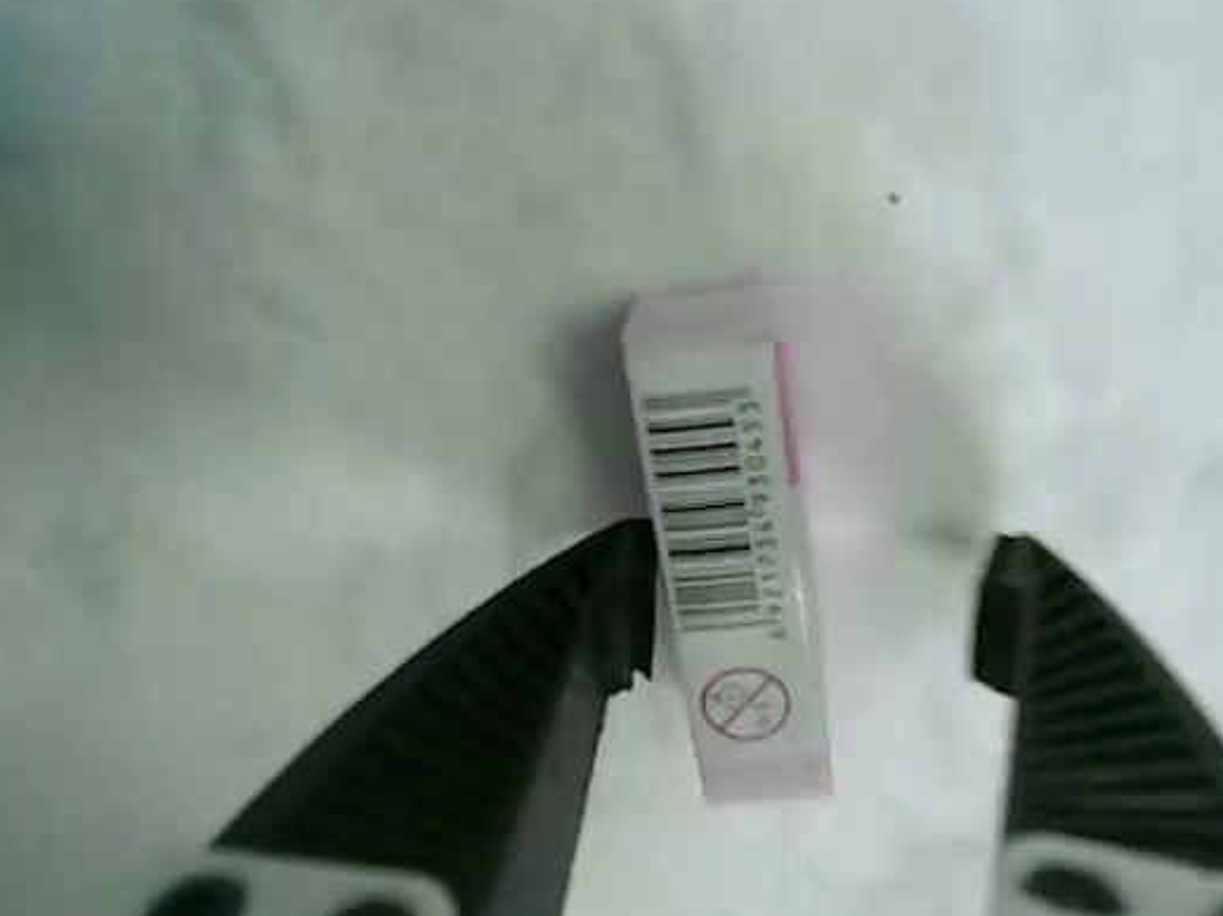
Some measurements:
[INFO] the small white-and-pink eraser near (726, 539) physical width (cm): 1.7
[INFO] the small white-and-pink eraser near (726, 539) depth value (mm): 124
